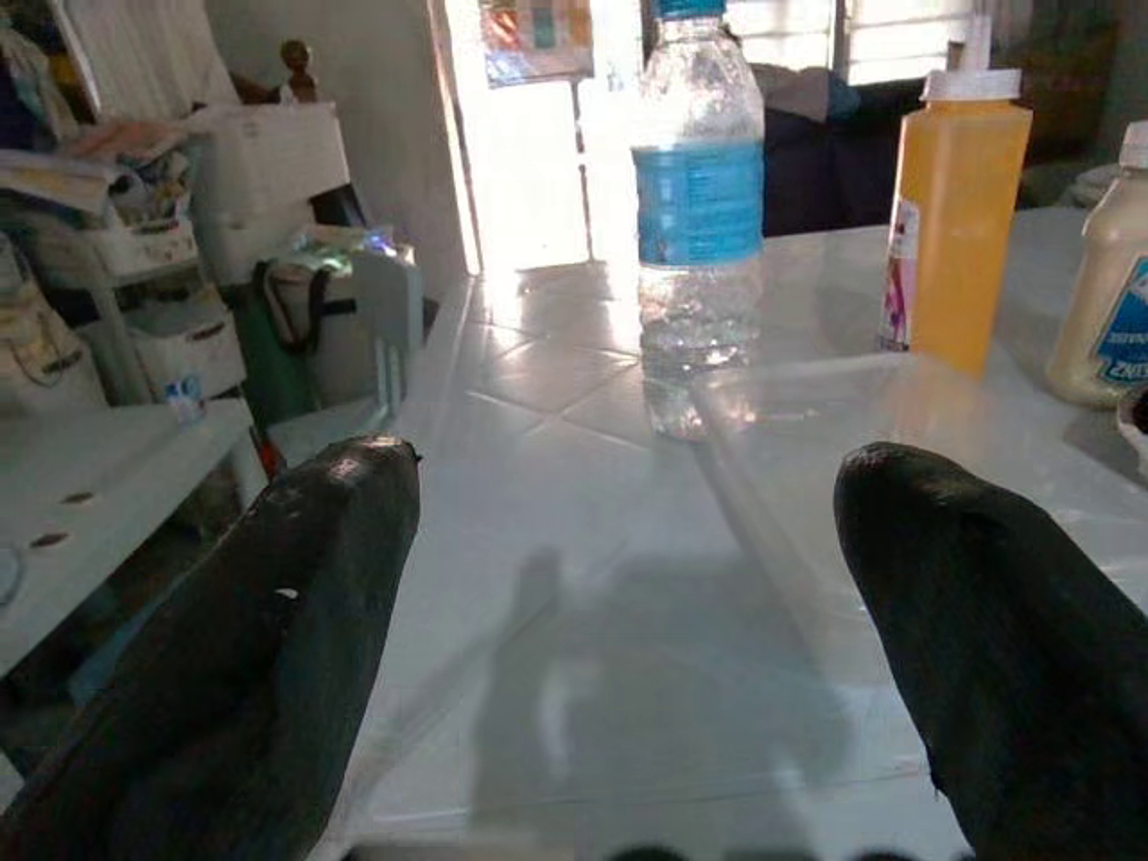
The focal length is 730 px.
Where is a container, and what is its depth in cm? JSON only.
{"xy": [962, 144], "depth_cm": 32.5}
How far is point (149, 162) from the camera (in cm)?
136.3
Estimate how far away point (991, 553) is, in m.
0.068
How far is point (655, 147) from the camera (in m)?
0.333
